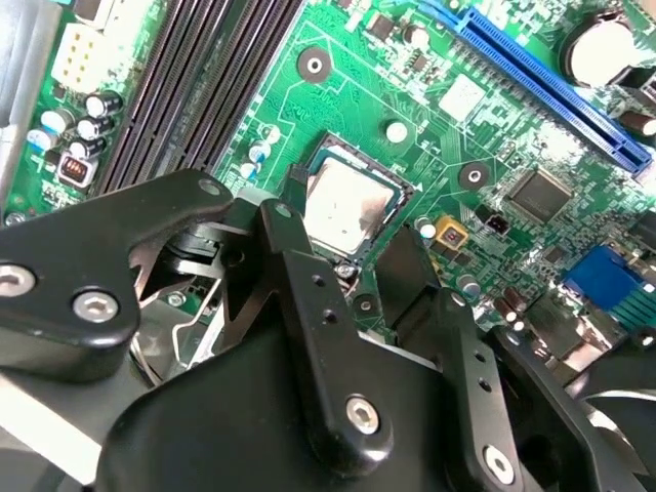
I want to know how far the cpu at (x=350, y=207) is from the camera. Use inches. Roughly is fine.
6
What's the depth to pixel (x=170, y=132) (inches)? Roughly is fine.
6
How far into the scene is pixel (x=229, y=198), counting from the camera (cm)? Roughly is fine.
11
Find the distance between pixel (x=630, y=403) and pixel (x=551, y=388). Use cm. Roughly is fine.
5
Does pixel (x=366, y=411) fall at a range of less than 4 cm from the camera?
no
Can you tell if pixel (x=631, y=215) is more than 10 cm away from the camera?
yes
